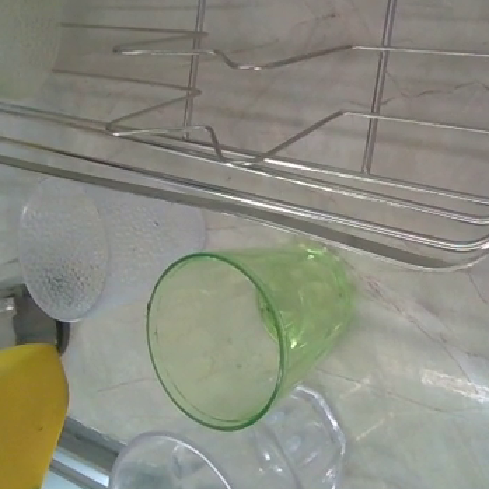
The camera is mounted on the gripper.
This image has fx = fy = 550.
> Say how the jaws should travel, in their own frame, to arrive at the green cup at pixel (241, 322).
1.9 inches left / 5.4 inches down / 6.4 inches forward
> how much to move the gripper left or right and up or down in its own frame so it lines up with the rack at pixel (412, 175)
1.5 inches right / 1.9 inches down
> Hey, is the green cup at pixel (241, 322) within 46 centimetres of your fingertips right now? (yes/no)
Yes
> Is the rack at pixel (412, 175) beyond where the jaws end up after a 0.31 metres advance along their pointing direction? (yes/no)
No
